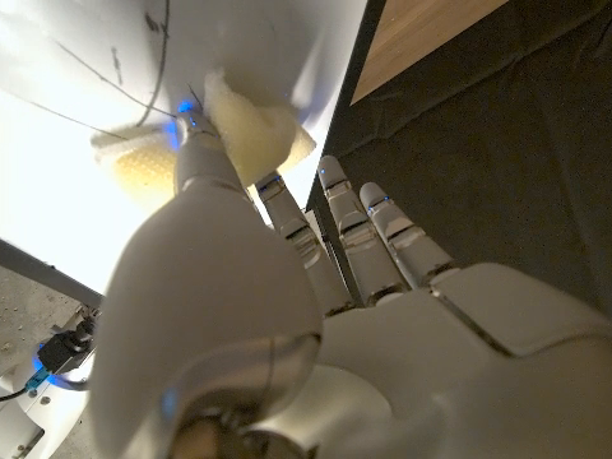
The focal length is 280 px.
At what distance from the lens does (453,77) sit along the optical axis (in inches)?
19.64

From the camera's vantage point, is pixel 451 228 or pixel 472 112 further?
pixel 451 228

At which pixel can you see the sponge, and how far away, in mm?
[241,125], 117 mm

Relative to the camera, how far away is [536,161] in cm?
44.4

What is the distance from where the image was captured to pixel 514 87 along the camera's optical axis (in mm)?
438

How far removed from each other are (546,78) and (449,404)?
0.519 metres

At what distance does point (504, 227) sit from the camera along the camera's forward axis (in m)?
0.506

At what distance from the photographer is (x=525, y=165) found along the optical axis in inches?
17.90

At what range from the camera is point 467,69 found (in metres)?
0.480

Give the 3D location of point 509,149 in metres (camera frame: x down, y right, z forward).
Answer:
(-0.117, 0.324, 0.466)

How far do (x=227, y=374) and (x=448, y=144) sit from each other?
23.33 inches

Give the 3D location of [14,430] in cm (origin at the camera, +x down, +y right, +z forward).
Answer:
(13.8, -21.8, 20.3)

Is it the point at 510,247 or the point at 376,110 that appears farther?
the point at 376,110

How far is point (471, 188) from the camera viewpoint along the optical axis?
0.531 m

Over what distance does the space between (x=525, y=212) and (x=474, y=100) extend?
0.189 m

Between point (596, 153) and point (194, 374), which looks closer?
point (194, 374)

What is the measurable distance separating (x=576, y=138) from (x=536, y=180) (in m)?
0.068

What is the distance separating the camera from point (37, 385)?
0.201 metres
